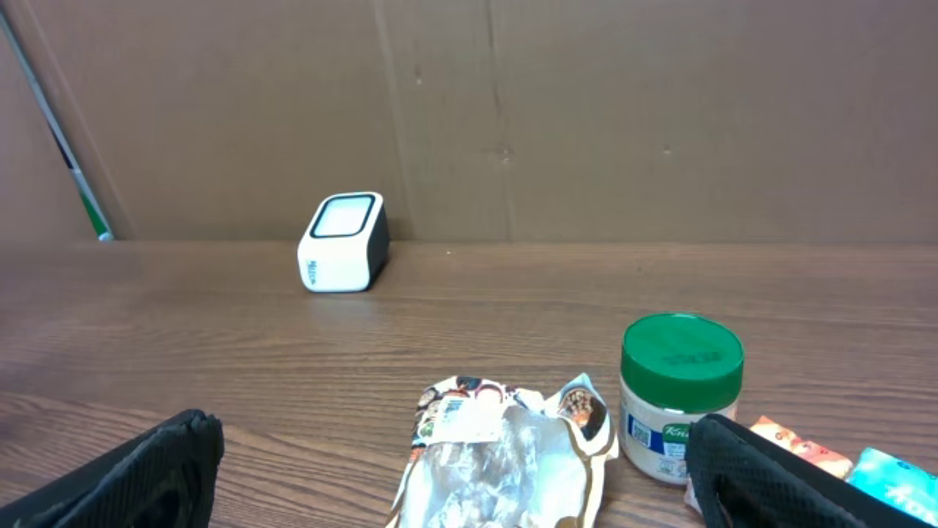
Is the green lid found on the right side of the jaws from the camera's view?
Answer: yes
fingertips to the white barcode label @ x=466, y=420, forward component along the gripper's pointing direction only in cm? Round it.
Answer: 17
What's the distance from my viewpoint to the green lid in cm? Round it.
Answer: 27
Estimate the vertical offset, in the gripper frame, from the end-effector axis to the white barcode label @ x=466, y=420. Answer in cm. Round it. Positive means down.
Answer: 15
